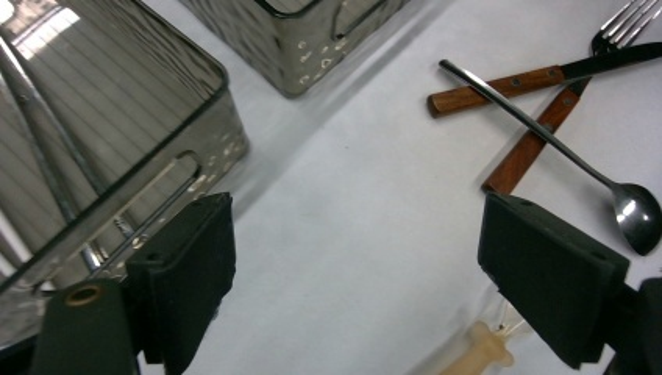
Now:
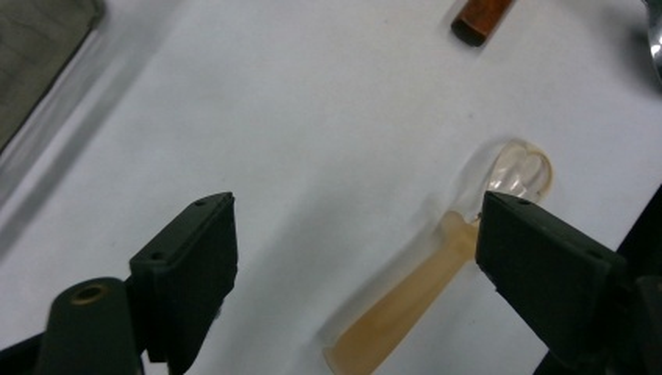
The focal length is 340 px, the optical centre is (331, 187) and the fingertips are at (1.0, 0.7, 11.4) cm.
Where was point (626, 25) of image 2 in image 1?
[601, 199]
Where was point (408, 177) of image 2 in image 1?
[446, 290]
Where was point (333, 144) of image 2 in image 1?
[394, 259]
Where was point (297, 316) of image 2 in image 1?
out of view
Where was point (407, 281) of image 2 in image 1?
[443, 373]
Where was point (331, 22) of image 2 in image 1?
[399, 174]
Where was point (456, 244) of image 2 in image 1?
[483, 347]
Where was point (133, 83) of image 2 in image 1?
[258, 199]
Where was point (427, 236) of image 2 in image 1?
[459, 338]
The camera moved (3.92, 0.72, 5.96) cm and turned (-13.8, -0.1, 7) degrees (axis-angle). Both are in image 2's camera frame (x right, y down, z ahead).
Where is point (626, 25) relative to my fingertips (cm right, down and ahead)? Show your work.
Match in image 1: (601, 199)
Lens distortion: small
With the camera's turn undone = (601, 199) rotated by (13.8, 0.1, -7) degrees = (605, 82)
Parallax in y = 82 - 25 = 57 px
Pixels from centre = 82 - 187 = -105 px
Depth = (focal length × move down - pixels from centre × move ahead) / parallax = (340 × 0.72 - (-105) × 5.96) / 57 = (244.8 - (-625.8)) / 57 = 870.6 / 57 = 15.3 cm
Right of the camera = (x - centre x) × depth / focal length = (626 - 331) × 15.3 / 340 = 13.3 cm
Down from the camera = (y - centre y) × depth / focal length = (25 - 187) × 15.3 / 340 = -7.3 cm
From the fingertips = (right, down, depth) - fingertips = (13.3, -7.3, 15.3) - (1.0, 0.7, 11.4) = (12.3, -8.0, 3.9) cm
Between the fingers? no
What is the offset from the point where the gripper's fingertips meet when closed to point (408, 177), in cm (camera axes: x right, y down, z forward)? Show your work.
Match in image 1: (446, 290)
Lens distortion: small
With the camera's turn undone = (446, 290) rotated by (13.8, 0.1, -7) degrees = (449, 191)
Parallax in x = 449 - 408 = 41 px
Pixels from centre = 449 - 331 = 118 px
Depth = (focal length × move right - pixels from centre × move ahead) / parallax = (340 × 3.92 - 118 × 5.96) / 41 = (1332.8 - 703.28) / 41 = 629.52 / 41 = 15.4 cm
Right of the camera = (x - centre x) × depth / focal length = (408 - 331) × 15.4 / 340 = 3.5 cm
Down from the camera = (y - centre y) × depth / focal length = (177 - 187) × 15.4 / 340 = -0.5 cm
From the fingertips = (right, down, depth) - fingertips = (3.5, -0.5, 15.4) - (1.0, 0.7, 11.4) = (2.5, -1.2, 4.0) cm
Between the fingers? no
